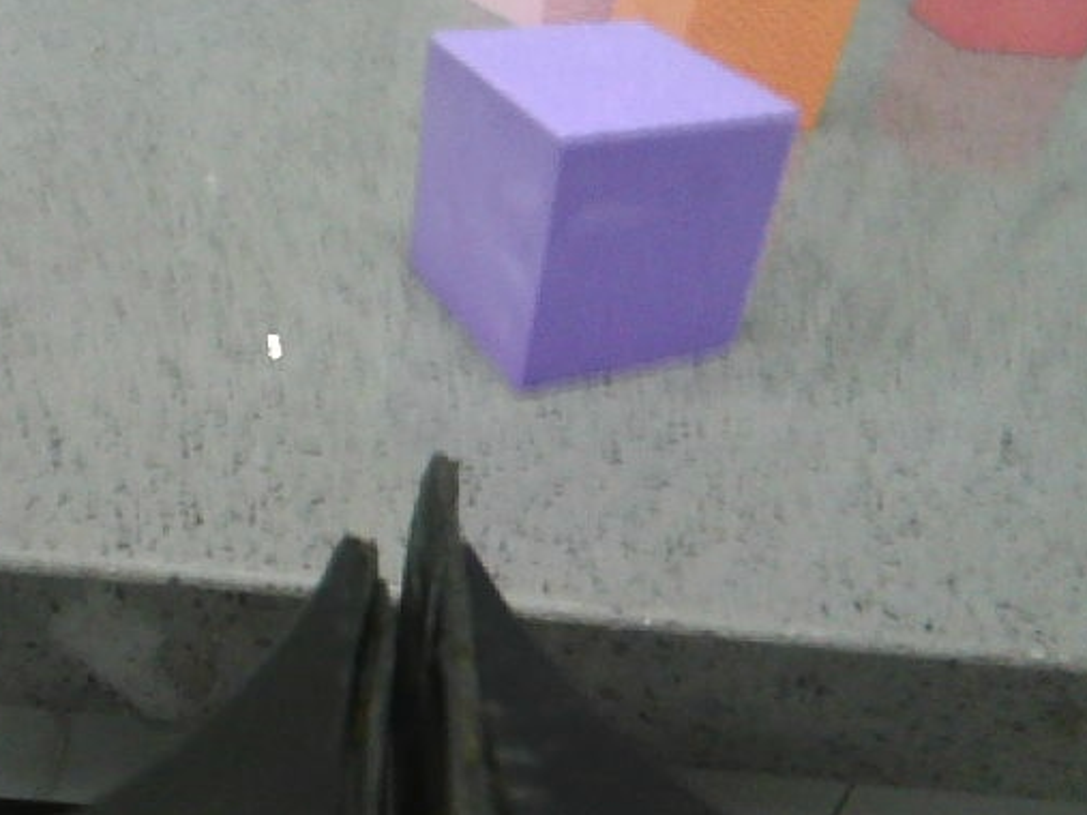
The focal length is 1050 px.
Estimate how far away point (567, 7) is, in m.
0.446
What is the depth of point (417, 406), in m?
0.225
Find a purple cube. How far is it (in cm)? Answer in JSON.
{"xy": [597, 196], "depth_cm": 20.9}
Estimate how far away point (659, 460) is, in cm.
21.8
